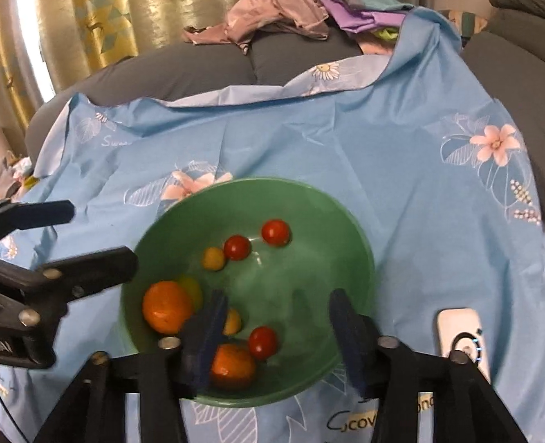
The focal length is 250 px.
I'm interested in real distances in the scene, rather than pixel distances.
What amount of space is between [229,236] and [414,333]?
8.71 inches

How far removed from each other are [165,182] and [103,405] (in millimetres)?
341

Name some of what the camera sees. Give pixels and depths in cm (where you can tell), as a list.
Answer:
- light blue flowered cloth (405, 178): 35.8 cm
- green fruit (192, 291)
- green bowl (250, 185): 25.1 cm
- golden curtain (119, 2)

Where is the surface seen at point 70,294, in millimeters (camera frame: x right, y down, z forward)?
(-79, 27, 72)

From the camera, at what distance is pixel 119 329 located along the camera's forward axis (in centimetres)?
22.5

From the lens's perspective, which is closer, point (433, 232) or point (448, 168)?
point (433, 232)

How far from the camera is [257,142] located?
0.44m

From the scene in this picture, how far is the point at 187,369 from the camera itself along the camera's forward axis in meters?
0.06

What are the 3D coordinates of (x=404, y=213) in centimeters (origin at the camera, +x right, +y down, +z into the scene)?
(17.8, -1.2, 30.7)

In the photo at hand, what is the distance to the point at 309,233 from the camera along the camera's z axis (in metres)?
0.25

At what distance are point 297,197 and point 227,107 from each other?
0.41 m

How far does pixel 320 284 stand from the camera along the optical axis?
236 millimetres

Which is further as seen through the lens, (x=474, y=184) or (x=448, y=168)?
(x=448, y=168)

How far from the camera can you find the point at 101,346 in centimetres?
21.1

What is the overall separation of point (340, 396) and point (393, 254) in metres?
0.17

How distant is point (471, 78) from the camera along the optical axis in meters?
0.37

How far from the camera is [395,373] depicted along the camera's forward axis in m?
0.06

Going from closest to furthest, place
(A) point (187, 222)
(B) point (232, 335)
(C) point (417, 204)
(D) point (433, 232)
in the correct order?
(B) point (232, 335) → (A) point (187, 222) → (D) point (433, 232) → (C) point (417, 204)
